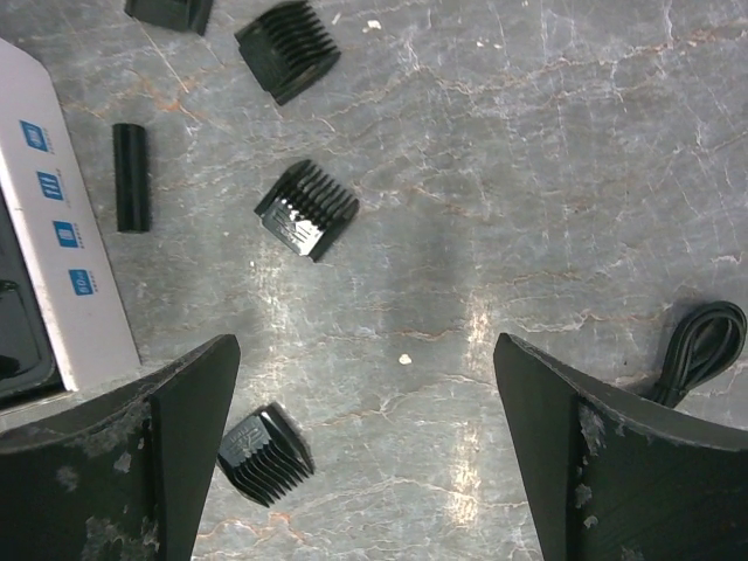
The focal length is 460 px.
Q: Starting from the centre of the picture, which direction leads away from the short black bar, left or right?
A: right
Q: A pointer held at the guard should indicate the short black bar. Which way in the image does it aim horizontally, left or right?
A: left
